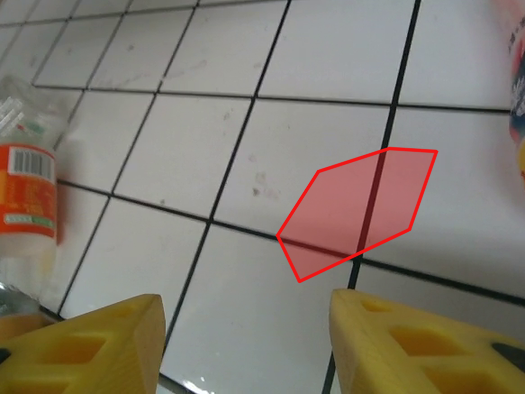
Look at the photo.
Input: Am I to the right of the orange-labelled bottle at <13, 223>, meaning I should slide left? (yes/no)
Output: Yes
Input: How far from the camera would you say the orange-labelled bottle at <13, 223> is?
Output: 25.5 centimetres
